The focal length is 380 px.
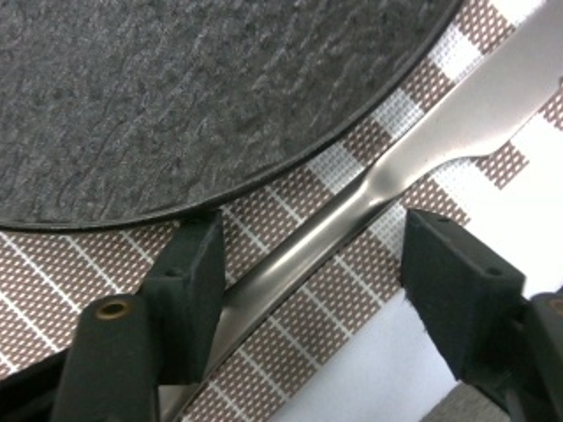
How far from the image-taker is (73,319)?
0.111 metres

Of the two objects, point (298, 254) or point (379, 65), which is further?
point (298, 254)

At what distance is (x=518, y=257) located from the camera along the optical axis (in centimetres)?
11.0

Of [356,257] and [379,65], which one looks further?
[356,257]

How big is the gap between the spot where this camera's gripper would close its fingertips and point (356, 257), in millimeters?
13

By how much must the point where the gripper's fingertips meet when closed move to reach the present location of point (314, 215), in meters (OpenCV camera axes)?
(-0.001, -0.006, -0.004)

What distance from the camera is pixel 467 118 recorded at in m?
0.106

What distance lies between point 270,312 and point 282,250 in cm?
1.8

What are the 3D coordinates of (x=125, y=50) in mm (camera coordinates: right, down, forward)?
(-39, -40, 96)

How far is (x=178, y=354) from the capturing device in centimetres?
6.9

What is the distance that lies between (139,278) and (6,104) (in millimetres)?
56

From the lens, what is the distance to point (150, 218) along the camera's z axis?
0.089 meters

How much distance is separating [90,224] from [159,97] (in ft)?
0.114

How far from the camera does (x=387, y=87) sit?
84 mm

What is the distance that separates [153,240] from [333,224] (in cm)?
5.2

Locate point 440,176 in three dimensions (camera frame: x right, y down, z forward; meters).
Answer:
(0.046, -0.010, 0.109)

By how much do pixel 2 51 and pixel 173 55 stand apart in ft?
0.142

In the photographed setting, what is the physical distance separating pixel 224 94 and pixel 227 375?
79 mm

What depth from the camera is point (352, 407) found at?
0.112 meters

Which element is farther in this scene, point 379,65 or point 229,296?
point 229,296

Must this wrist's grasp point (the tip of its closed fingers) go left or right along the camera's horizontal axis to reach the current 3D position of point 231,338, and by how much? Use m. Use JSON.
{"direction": "left", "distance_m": 0.024}

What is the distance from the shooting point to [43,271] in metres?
0.111

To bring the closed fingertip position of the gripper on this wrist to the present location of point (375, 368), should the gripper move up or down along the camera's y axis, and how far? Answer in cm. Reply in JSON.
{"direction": "down", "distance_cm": 3.8}

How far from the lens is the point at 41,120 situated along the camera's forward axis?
95mm

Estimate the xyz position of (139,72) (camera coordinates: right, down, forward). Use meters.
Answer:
(-0.035, -0.035, 0.095)
